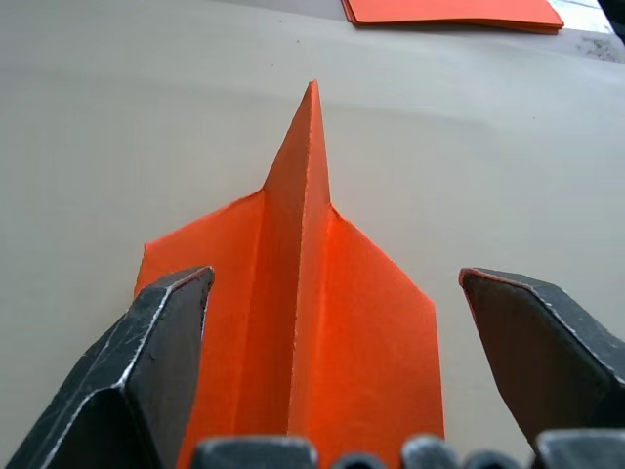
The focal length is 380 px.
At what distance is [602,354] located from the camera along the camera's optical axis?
2.36 inches

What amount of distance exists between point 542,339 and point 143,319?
0.073m

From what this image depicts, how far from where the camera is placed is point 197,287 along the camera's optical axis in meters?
0.094

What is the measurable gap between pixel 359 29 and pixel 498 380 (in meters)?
0.262

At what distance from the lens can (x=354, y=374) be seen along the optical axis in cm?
11.4

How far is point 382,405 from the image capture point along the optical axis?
4.49 inches

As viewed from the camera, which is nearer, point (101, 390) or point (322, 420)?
point (101, 390)

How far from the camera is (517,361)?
3.03 inches

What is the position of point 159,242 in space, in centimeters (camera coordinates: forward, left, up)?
(14.5, 5.9, -0.4)

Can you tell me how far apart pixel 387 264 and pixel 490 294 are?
0.047 m

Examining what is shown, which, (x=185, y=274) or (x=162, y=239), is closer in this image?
(x=185, y=274)

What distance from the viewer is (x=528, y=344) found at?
0.242 ft

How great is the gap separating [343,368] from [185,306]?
56 millimetres

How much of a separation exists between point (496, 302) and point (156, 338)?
0.235 feet

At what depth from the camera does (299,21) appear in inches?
10.34

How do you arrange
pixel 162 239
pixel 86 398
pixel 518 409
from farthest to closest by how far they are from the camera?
pixel 162 239 > pixel 518 409 > pixel 86 398

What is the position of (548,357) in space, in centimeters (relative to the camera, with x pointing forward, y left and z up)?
(6.8, -4.3, -2.3)

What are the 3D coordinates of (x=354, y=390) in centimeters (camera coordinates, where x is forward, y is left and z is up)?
(11.3, -1.2, -4.7)

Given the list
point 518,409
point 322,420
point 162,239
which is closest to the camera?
point 518,409

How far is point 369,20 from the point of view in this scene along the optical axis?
277mm

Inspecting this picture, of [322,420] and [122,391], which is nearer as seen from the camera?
[122,391]

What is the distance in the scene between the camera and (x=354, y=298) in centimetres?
12.5

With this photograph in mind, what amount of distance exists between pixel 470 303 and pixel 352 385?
42 millimetres
